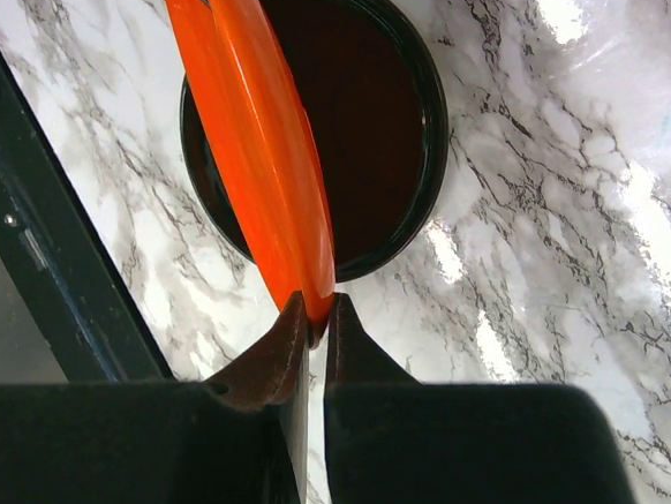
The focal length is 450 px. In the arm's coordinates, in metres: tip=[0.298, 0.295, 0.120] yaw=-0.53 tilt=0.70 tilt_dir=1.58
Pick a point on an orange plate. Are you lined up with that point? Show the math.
Orange plate: pixel (253, 117)
Going straight down, the gripper lands at: (391, 243)
Offset right in the picture ≈ 0.002 m
Offset up in the picture ≈ 0.059 m
Picture right, in the arm's axes = (cos(yaw), sin(yaw)) = (cos(-0.53), sin(-0.53)) = (0.863, -0.506)
Picture up, in the arm's axes = (-sin(yaw), cos(yaw)) = (0.506, 0.863)
Move = offset right * picture right + offset up * picture up = 0.002 * (0.863, -0.506) + 0.059 * (0.506, 0.863) = (0.032, 0.050) m
New position = tip + move = (0.298, 0.295) + (0.032, 0.050) = (0.330, 0.345) m
Distance to move = sqrt(0.032^2 + 0.050^2) = 0.059 m
Lined up (within 0.02 m)? 0.059 >= 0.02, so no
